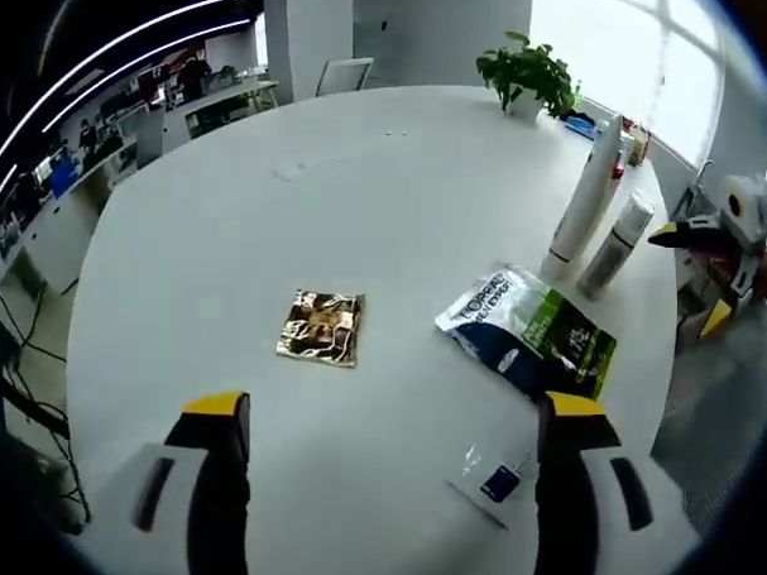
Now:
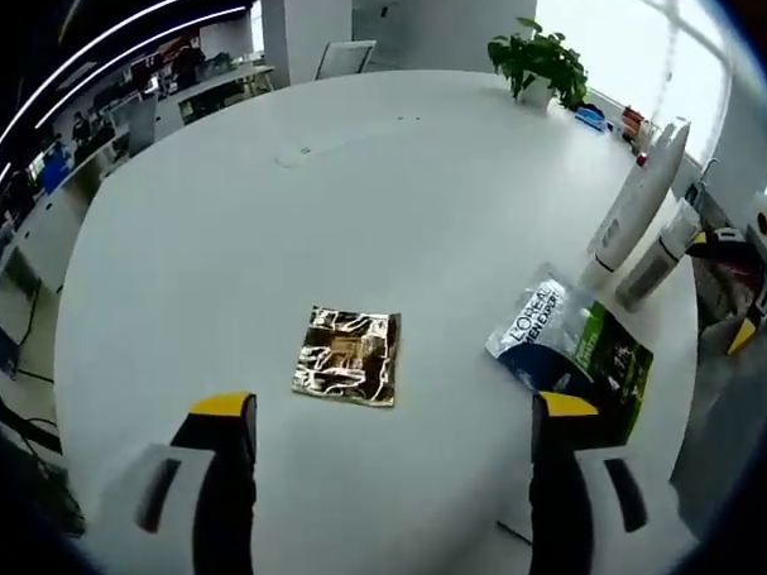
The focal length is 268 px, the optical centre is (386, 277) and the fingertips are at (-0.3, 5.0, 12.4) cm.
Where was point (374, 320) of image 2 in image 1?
[344, 299]
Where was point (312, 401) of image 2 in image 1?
[291, 362]
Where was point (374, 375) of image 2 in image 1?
[340, 342]
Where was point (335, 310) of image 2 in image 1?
[314, 292]
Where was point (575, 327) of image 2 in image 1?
[526, 310]
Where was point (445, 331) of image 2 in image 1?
[403, 310]
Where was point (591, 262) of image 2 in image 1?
[549, 254]
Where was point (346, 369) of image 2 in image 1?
[319, 337]
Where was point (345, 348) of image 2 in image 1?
[320, 321]
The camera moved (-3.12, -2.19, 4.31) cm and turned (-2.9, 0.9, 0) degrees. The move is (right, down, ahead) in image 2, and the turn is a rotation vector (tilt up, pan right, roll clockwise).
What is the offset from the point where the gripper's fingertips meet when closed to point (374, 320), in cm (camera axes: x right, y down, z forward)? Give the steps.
Match in image 1: (344, 299)
Lens distortion: small
Corrected for the turn = (344, 299) rotated by (2.9, -0.9, 0) degrees = (340, 285)
Disparity in y = 285 − 320 = -35 px
Pixels from centre = 285 − 277 = 8 px
Depth = (focal length × move down − pixels from centre × move ahead) / disparity = (268 × (-2.19) − 8 × 4.31) / (-35) = (-586.92 − 34.48) / (-35) = -621.4 / (-35) = 17.8 cm
Right of the camera = (x − centre x) × depth / focal length = (374 − 386) × 17.8 / 268 = -0.8 cm
Down from the camera = (y − centre y) × depth / focal length = (320 − 277) × 17.8 / 268 = 2.9 cm
Offset = (right, down, depth) − fingertips = (-0.8, 2.9, 17.8) − (-0.3, 5.0, 12.4) = (-0.5, -2.1, 5.4) cm
Between the fingers? no
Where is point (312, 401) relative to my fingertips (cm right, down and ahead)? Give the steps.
Match in image 1: (291, 362)
Lens distortion: too large to triangulate
Depth by eye ≈ 14.9 cm
Right of the camera ≈ -4.6 cm
Down from the camera ≈ 7.7 cm
Offset = (right, down, depth) − fingertips = (-4.6, 7.7, 14.9) − (-0.3, 5.0, 12.4) = (-4.3, 2.7, 2.5) cm
Between the fingers? no
